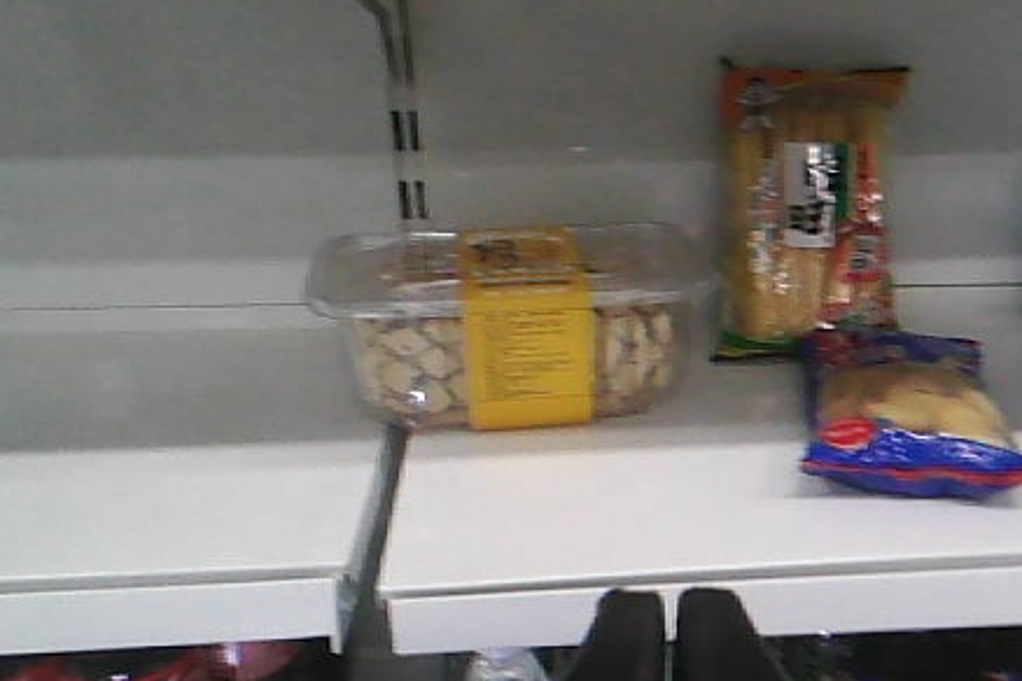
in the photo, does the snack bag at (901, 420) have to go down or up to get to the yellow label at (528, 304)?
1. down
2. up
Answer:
2
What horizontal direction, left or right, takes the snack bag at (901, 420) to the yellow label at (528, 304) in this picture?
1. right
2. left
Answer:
2
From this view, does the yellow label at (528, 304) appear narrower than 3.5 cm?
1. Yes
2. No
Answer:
2
